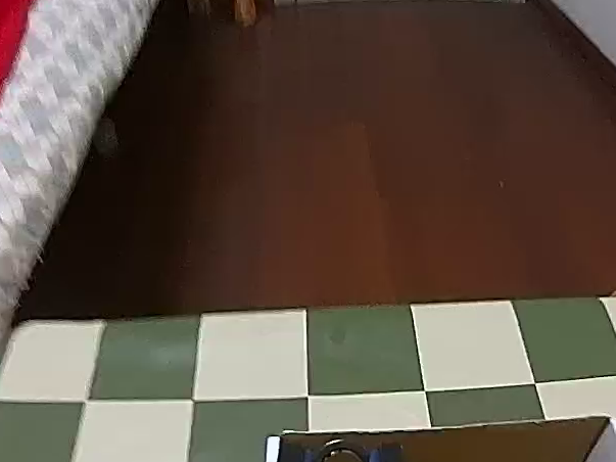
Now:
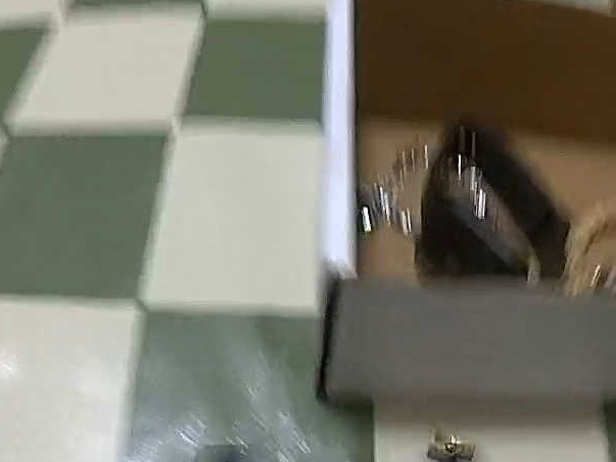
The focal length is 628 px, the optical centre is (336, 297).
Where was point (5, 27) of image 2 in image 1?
[45, 401]
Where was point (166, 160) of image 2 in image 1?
out of view
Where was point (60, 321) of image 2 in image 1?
out of view
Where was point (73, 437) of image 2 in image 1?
out of view
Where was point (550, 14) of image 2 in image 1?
[423, 439]
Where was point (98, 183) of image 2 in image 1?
out of view
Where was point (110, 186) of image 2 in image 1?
out of view
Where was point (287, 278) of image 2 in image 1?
out of view
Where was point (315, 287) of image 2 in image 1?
out of view
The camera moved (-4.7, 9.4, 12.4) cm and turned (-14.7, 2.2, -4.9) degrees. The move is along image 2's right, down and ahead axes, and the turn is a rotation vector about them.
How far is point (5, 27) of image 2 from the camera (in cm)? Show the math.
Match in image 1: (45, 401)
Lens distortion: too large to triangulate
Depth by eye ≈ 27.1 cm
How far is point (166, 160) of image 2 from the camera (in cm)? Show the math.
Match in image 1: out of view, so can't triangulate
Depth by eye ≈ 23.3 cm
